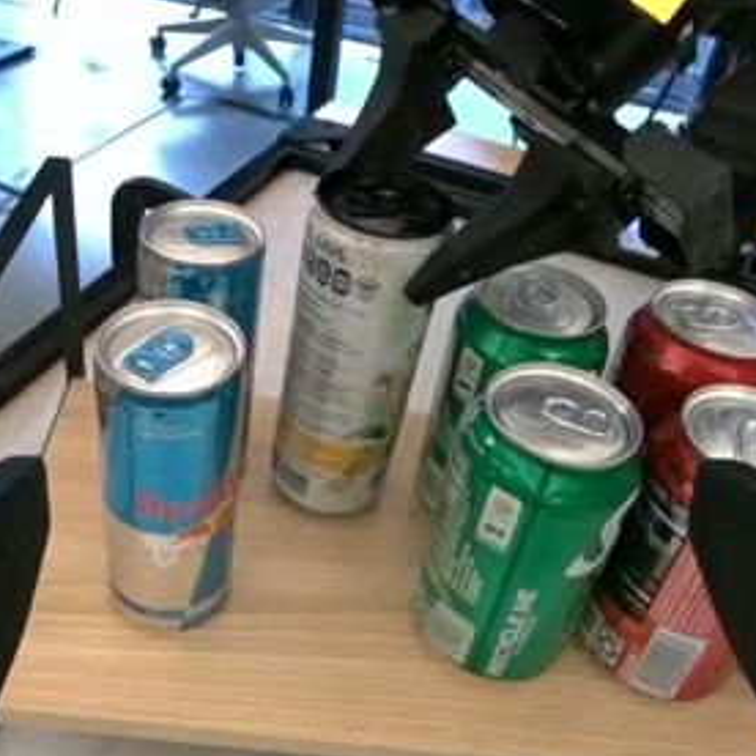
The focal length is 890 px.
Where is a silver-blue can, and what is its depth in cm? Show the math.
Pixel: (173, 351)
Edges: (102, 464), (239, 464)
Apparent size = 239 - 102 = 137 px
Real size ≈ 4.9 cm
Depth = focal length × real size / apparent size = 890 × 4.9 / 137 = 31.8 cm
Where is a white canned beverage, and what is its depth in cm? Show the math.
Pixel: (379, 217)
Edges: (295, 328), (418, 356)
Apparent size = √((418 - 295)² + (356 - 328)²) = 126 px
Real size ≈ 5.1 cm
Depth = focal length × real size / apparent size = 890 × 5.1 / 126 = 36.0 cm
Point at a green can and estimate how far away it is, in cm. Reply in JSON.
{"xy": [543, 456], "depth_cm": 29.1}
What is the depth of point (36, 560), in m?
0.103
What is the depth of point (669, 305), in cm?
36.7
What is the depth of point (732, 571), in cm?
9.6
